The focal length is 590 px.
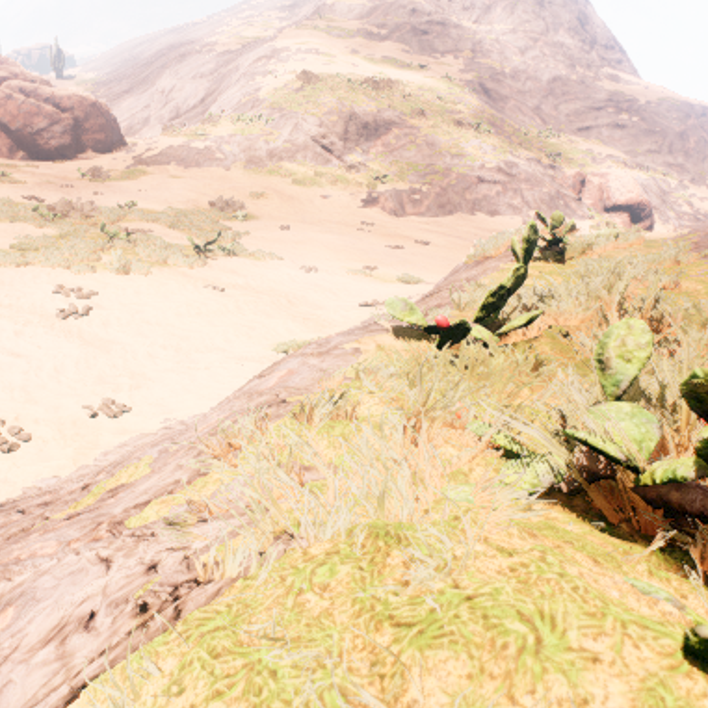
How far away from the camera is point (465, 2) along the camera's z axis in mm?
60977

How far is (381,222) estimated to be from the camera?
25.1m

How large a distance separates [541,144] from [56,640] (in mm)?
45009

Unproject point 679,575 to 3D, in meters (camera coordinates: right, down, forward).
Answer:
(0.66, 0.46, 1.35)

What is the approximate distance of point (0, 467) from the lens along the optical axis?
5019 millimetres

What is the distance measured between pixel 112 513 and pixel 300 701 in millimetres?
970

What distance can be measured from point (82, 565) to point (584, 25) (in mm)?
74882

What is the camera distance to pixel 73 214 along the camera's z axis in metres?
16.1

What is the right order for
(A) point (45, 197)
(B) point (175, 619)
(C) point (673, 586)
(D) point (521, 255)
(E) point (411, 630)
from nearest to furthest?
(E) point (411, 630) → (B) point (175, 619) → (C) point (673, 586) → (D) point (521, 255) → (A) point (45, 197)

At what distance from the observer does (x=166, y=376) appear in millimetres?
7506

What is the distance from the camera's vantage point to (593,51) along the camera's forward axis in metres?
62.9

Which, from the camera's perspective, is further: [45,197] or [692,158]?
[692,158]

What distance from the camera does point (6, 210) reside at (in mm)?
15191

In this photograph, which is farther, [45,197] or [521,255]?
[45,197]

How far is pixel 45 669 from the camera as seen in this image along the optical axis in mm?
1073

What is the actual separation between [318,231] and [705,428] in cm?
2021

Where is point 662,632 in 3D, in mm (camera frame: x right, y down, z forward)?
(404, 375, 876)

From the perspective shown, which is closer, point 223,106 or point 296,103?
point 296,103

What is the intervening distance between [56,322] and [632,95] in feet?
196

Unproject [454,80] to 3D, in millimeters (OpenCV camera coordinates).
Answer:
(7146, -20592, 46834)

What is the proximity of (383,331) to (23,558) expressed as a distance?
1.82m

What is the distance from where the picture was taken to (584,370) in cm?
267

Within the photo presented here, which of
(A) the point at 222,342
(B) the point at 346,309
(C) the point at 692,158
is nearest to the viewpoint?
(A) the point at 222,342
